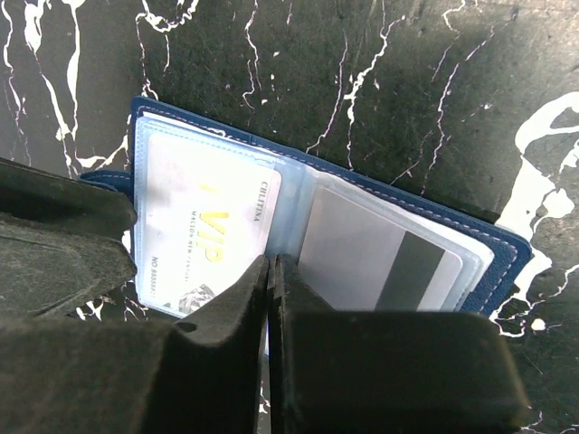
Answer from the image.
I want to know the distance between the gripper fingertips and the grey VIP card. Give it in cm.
3.9 cm
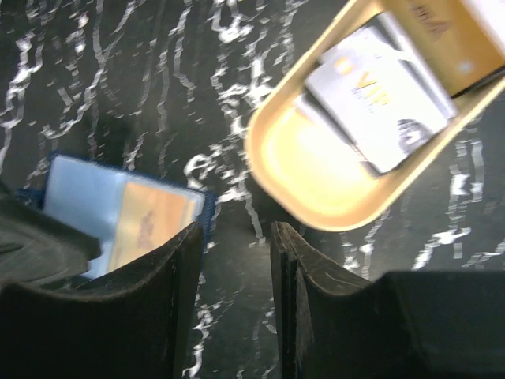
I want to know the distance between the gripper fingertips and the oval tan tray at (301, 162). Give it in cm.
10.5 cm
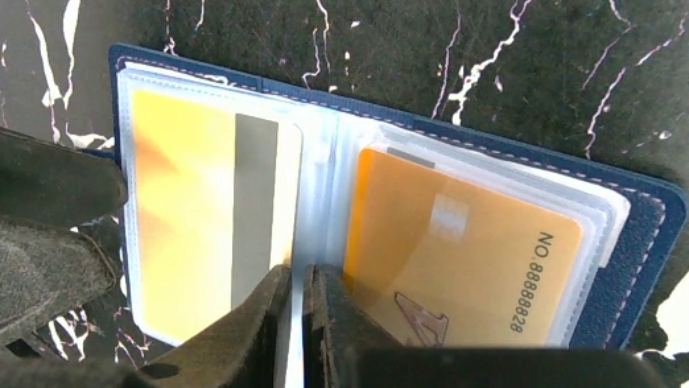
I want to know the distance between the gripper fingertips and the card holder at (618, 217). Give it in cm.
8.2 cm
